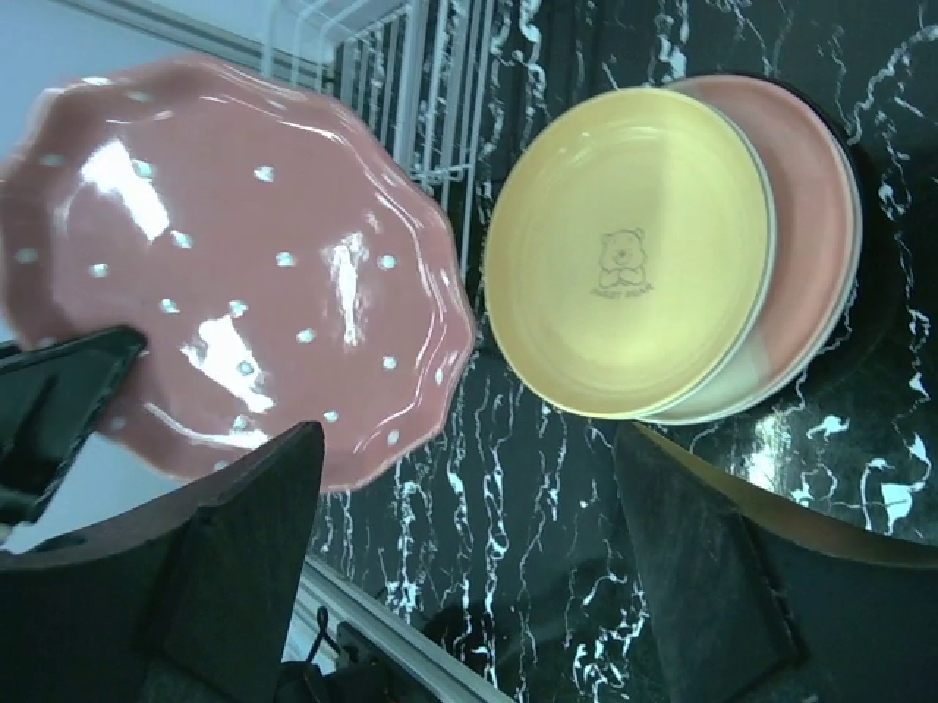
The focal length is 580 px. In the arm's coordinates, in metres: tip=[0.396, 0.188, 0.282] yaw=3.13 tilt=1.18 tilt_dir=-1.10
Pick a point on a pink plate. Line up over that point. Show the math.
Pink plate: pixel (191, 201)
Where the gripper would land: (826, 415)
Offset right in the image ≈ -0.132 m
Offset up in the image ≈ 0.091 m
Image right, in the arm's axes = (cos(yaw), sin(yaw)) = (cos(3.13), sin(3.13)) = (-1.000, 0.012)
Image up, in the arm's axes = (-sin(yaw), cos(yaw)) = (-0.012, -1.000)
Move = offset right × image right + offset up × image up = -0.132 × (-1.000, 0.012) + 0.091 × (-0.012, -1.000) = (0.131, -0.093) m
Goal = tip + move = (0.396, 0.188) + (0.131, -0.093) = (0.527, 0.095) m
Length of the move = √(0.131² + (-0.093)²) = 0.161 m
Already lined up (within 0.02 m)? 0.161 ≥ 0.02, so no
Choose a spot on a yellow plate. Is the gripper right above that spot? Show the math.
Yellow plate: pixel (630, 248)
Where the gripper would land: (826, 415)
Offset right in the image ≈ -0.080 m
Offset up in the image ≈ 0.103 m
Image right, in the arm's axes = (cos(yaw), sin(yaw)) = (cos(3.13), sin(3.13)) = (-1.000, 0.012)
Image up, in the arm's axes = (-sin(yaw), cos(yaw)) = (-0.012, -1.000)
Move = offset right × image right + offset up × image up = -0.080 × (-1.000, 0.012) + 0.103 × (-0.012, -1.000) = (0.079, -0.104) m
Goal = tip + move = (0.396, 0.188) + (0.079, -0.104) = (0.475, 0.084) m
Length of the move = √(0.079² + (-0.104)²) = 0.131 m
Lined up (within 0.02 m)? 0.131 ≥ 0.02, so no
